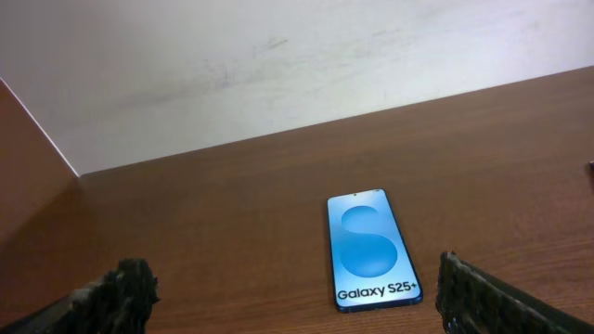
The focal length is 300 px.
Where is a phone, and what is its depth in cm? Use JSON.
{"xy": [376, 279], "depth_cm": 27.7}
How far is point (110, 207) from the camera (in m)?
0.524
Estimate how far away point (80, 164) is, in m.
0.678
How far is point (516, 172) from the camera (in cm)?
36.0
